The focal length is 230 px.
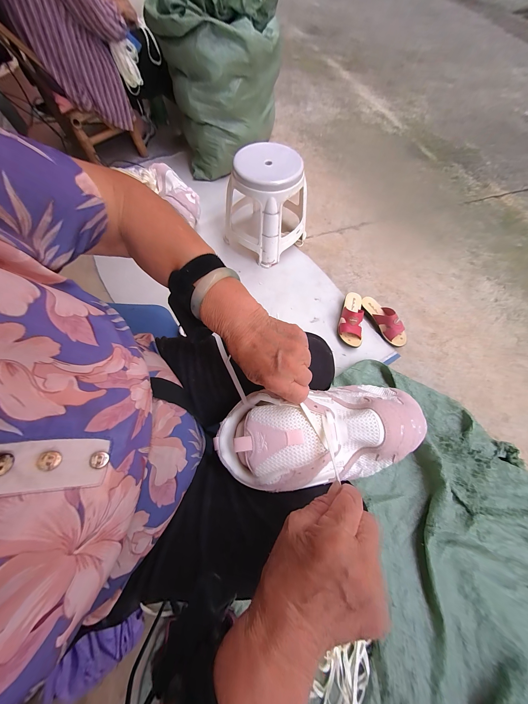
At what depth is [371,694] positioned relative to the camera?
0.514 metres

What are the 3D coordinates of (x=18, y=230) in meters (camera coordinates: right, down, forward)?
(-0.184, -0.091, 0.173)

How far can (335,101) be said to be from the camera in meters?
1.667

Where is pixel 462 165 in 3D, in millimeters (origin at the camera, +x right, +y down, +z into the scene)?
(1179, -1107, 1369)

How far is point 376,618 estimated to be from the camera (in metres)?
0.144

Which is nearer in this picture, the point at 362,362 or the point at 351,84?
the point at 362,362

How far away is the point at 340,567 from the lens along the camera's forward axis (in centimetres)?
14.8

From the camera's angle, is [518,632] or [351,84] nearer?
[518,632]

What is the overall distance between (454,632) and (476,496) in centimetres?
31.9

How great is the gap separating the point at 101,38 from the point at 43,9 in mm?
162

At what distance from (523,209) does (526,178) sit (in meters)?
0.316

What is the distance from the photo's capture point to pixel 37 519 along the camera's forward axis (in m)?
0.149

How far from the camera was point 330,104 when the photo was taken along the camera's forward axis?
1.633 meters

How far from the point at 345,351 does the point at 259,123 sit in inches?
43.38

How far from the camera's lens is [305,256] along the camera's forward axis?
1040 mm

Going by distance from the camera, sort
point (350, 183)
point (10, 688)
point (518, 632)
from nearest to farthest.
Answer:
point (10, 688) → point (518, 632) → point (350, 183)

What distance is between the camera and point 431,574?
1.905ft

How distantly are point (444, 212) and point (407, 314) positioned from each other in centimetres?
76.7

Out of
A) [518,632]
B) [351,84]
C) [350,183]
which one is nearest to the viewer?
[518,632]

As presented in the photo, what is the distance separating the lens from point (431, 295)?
0.983 meters

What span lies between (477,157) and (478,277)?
0.993 metres

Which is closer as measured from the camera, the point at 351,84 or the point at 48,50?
the point at 48,50

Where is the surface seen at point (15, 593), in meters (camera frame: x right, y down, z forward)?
(-0.141, 0.137, 0.131)
